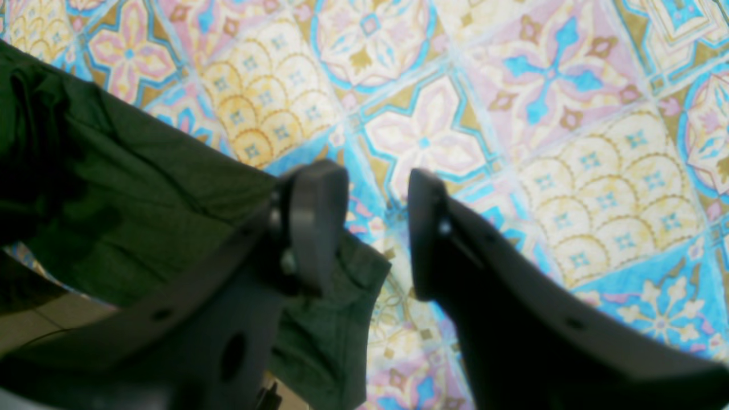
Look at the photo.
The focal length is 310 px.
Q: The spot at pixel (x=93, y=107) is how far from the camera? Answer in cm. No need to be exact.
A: 25 cm.
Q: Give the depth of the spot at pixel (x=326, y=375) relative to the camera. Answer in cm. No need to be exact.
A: 24 cm.
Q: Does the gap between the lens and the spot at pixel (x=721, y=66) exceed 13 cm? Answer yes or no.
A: Yes.
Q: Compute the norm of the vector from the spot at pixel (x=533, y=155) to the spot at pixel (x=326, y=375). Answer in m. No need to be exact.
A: 0.22 m.
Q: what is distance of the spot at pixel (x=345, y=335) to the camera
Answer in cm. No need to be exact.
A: 24 cm.
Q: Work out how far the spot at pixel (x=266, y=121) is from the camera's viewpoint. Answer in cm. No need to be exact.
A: 23 cm.
